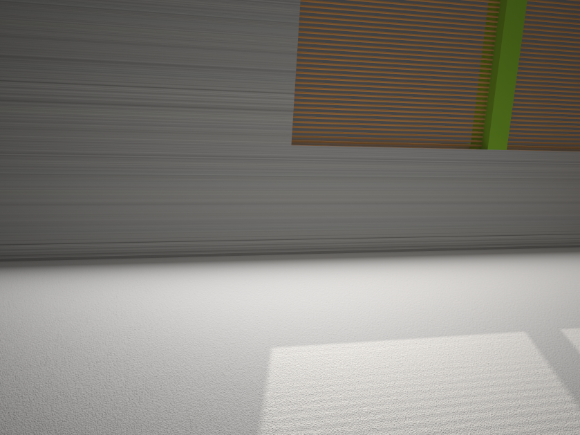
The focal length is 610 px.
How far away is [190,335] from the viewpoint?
2681mm

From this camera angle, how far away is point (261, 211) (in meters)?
3.58

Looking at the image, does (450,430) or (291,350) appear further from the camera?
(291,350)

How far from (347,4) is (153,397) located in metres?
2.33

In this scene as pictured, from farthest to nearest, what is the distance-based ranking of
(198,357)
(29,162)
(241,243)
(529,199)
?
(529,199) > (241,243) > (29,162) > (198,357)

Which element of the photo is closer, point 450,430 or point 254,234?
point 450,430

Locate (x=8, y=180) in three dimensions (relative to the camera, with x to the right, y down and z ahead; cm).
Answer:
(-146, -20, 322)

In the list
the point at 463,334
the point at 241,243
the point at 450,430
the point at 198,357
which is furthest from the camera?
the point at 241,243

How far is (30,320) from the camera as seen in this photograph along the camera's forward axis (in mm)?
2725

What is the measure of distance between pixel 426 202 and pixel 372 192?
0.37m

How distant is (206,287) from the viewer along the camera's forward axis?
3167mm

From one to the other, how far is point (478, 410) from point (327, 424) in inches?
22.5

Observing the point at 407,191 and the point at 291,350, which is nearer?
the point at 291,350

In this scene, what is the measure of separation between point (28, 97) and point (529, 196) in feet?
10.0

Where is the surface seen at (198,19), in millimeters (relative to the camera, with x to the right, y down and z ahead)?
(-484, -1051, 3179)

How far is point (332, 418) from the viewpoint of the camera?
2.18 meters

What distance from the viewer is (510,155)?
384 cm

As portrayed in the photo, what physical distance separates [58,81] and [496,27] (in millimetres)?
2555

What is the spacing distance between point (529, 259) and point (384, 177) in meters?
1.09

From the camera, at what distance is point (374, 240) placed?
3798 millimetres

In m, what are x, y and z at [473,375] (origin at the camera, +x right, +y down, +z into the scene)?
(0.74, 0.63, 2.50)

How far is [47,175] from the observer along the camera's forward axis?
3252 mm

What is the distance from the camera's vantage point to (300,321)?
2.86 m
